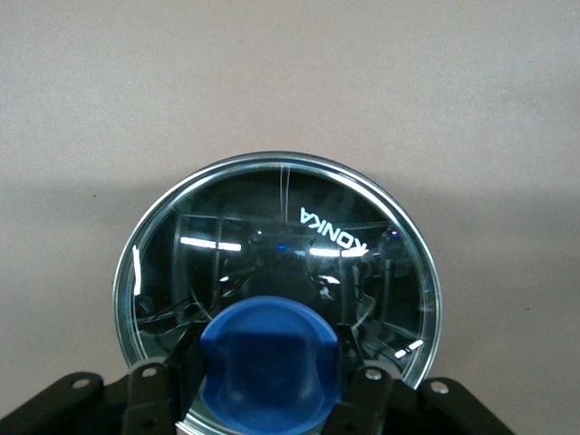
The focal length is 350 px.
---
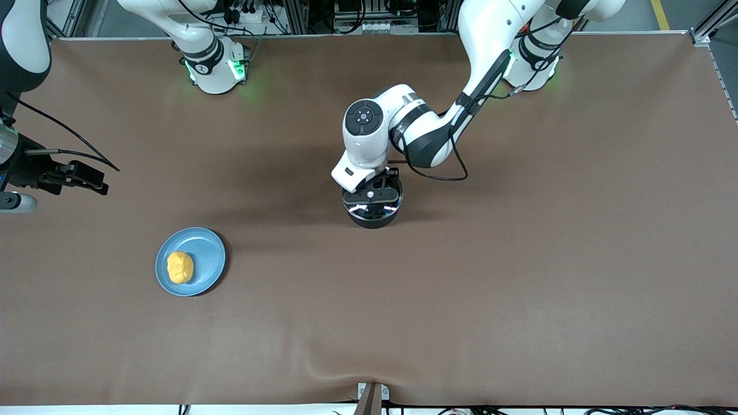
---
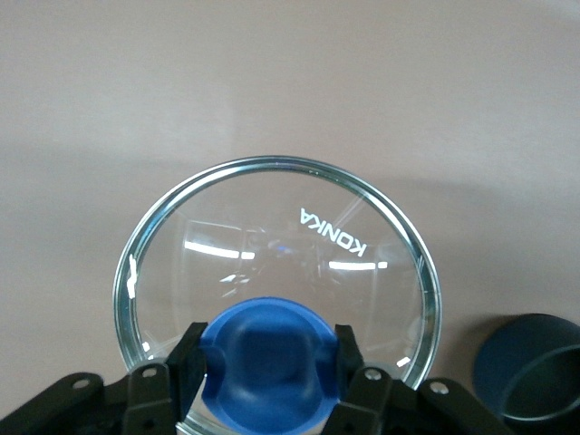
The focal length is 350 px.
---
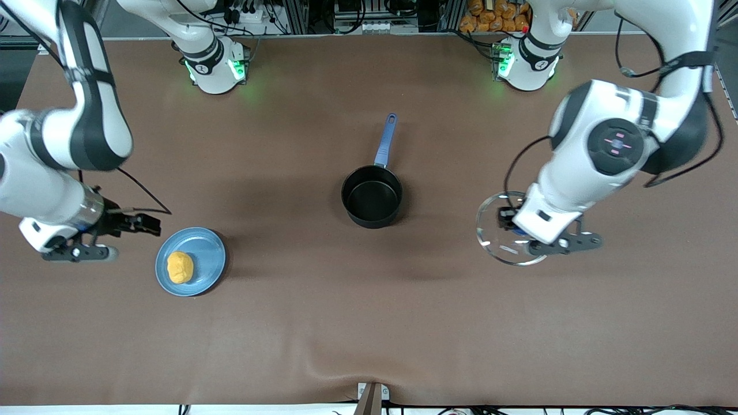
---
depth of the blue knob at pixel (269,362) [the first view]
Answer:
approx. 5.8 inches
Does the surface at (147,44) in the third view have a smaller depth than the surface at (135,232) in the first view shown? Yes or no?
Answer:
no
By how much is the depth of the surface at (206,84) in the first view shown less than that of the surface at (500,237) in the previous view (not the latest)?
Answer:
7.3 inches
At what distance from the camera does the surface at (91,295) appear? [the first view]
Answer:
approx. 10.8 inches
